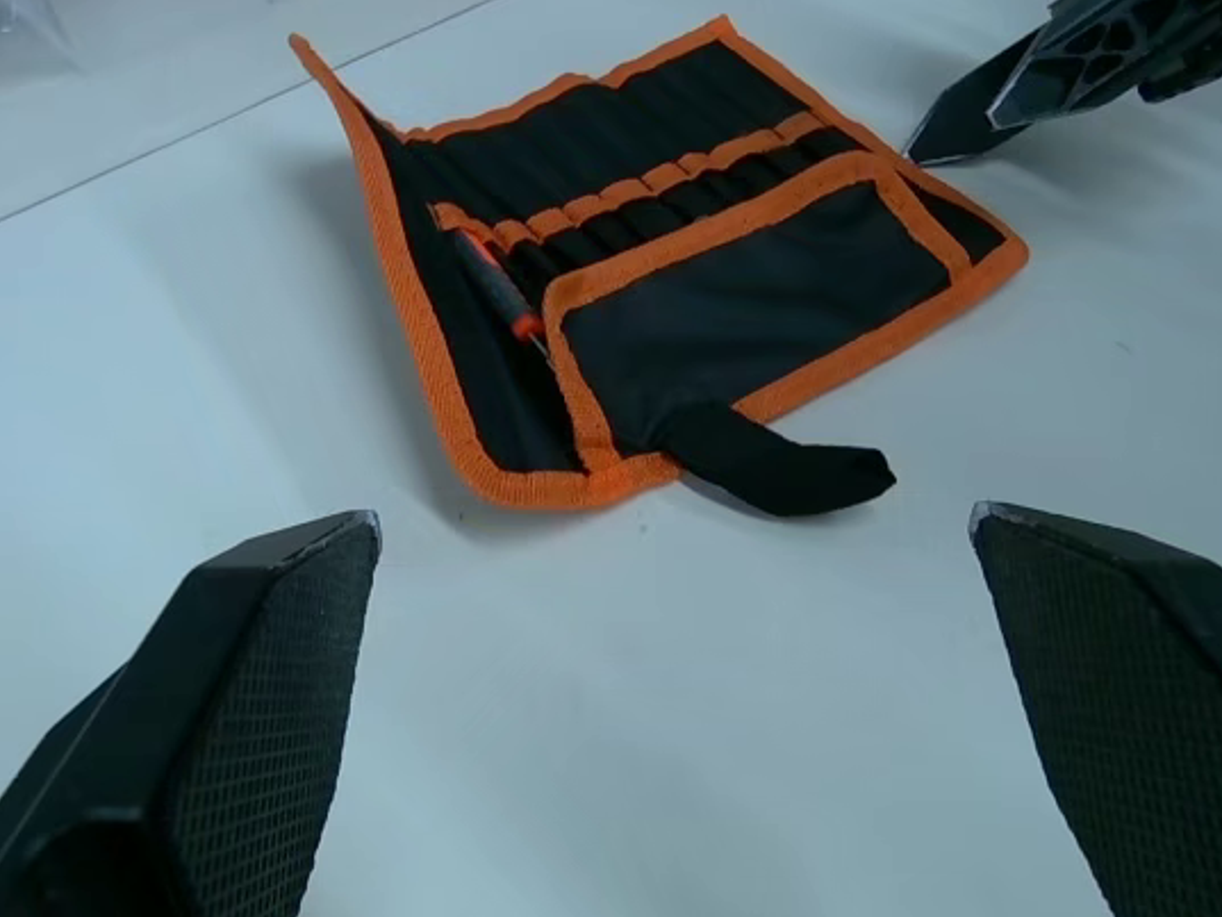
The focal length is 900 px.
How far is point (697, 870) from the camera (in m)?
0.165
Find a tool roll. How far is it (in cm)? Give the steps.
Pixel: (720, 246)
Endpoints: (389, 283), (1025, 256)
Span in pixels = √((1025 - 389)² + (283 - 256)²) = 637 px
Physical span ≈ 19.5 cm
Depth = focal length · physical span / span in pixels = 900 · 19.5 / 637 = 27.6 cm
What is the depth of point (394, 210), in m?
0.252
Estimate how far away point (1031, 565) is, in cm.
9.0
